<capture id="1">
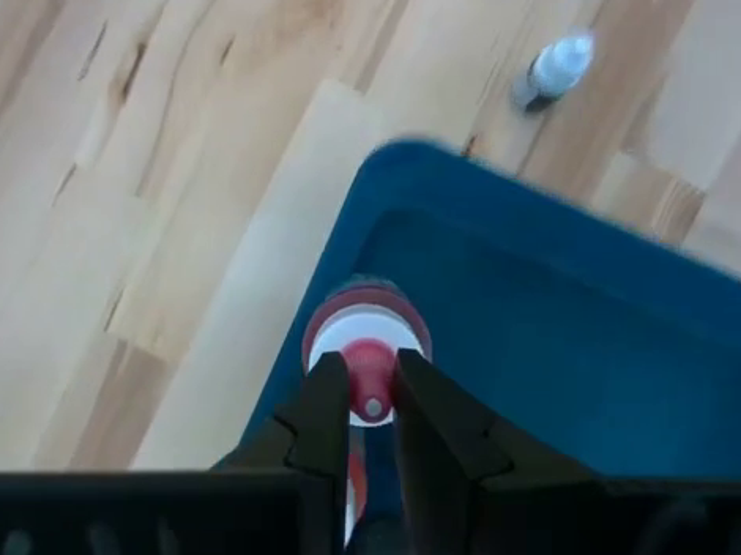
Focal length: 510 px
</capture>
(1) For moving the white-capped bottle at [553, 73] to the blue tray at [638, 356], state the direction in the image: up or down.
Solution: down
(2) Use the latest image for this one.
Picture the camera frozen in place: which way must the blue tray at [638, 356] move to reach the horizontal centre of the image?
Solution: left
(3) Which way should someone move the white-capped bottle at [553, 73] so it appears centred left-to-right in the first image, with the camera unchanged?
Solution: left
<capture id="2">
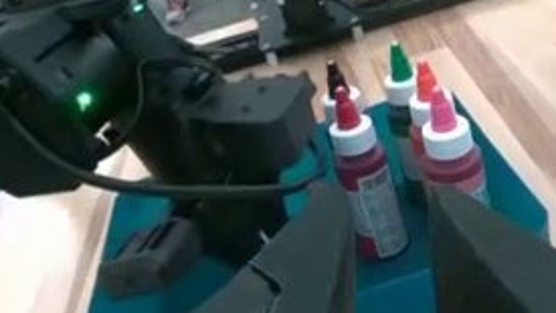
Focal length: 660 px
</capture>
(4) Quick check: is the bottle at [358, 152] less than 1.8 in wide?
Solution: Yes
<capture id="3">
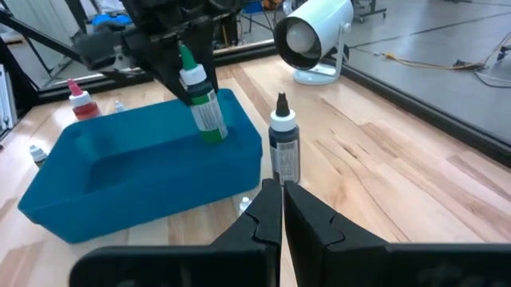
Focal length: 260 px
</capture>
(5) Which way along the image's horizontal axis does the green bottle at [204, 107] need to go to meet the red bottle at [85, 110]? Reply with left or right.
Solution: left
